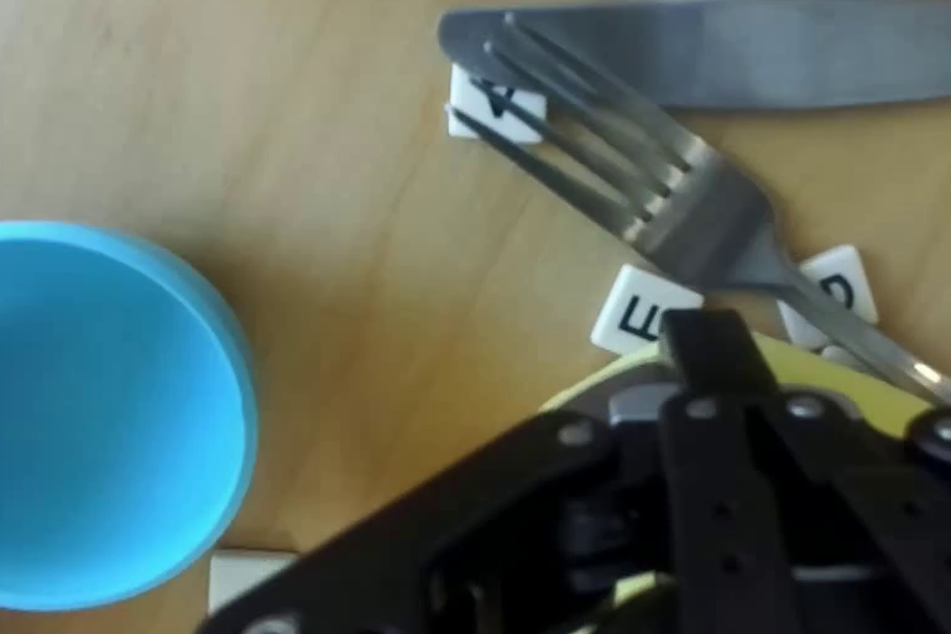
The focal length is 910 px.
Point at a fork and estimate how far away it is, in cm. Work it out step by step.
Position in the image: (689, 211)
Edge pixels: (707, 290), (771, 203)
Span in pixels = √((771 − 707)² + (290 − 203)²) = 108 px
Real span ≈ 2.2 cm
Distance from the camera = focal length × real span / span in pixels = 910 × 2.2 / 108 = 18.5 cm
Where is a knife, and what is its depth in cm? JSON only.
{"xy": [799, 50], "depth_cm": 17.7}
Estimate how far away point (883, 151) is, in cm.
18.7
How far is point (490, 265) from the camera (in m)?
0.188
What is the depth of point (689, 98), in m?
0.178
